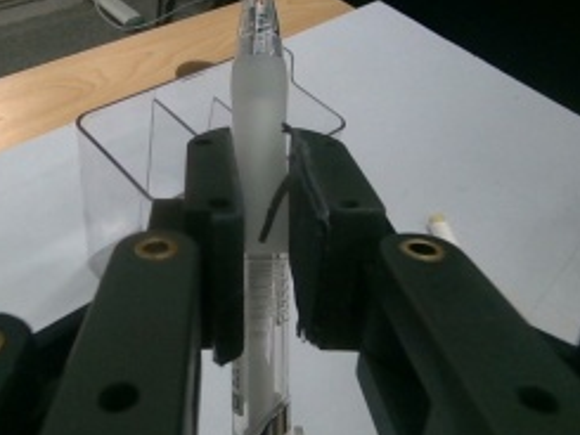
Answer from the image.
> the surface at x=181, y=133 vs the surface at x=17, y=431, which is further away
It's the surface at x=181, y=133.
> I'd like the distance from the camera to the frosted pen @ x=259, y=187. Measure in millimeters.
The depth is 102 mm.
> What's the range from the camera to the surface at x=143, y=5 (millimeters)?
Its depth is about 1680 mm.
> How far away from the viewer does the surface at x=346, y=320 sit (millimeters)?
It's 90 mm away.
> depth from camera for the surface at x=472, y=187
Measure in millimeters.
About 408 mm from the camera.
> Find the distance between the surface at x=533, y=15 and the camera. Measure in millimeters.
Around 1024 mm.
